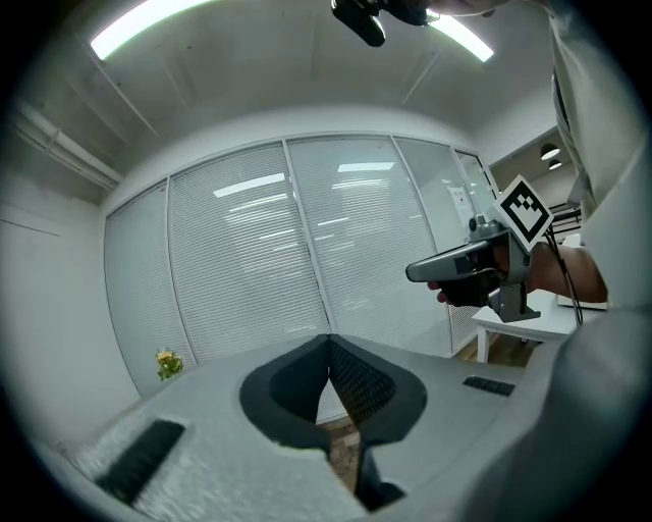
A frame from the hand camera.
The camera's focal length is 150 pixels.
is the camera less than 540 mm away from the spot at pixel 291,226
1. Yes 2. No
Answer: 2.
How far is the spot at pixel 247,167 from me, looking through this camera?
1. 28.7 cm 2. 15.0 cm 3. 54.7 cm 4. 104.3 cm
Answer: 4.
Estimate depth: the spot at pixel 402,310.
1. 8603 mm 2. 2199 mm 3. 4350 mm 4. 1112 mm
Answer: 4.
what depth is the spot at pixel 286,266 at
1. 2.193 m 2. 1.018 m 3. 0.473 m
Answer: 2.
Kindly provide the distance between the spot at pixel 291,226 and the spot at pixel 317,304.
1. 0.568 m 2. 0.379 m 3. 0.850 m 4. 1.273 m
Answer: 1.
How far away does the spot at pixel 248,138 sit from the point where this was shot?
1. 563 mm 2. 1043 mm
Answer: 2.
